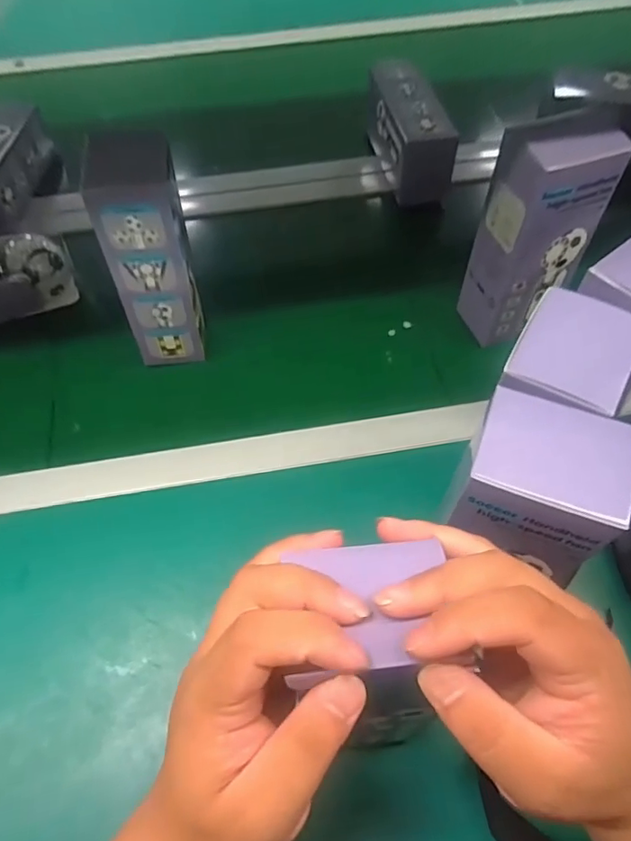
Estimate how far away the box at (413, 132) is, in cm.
68.1
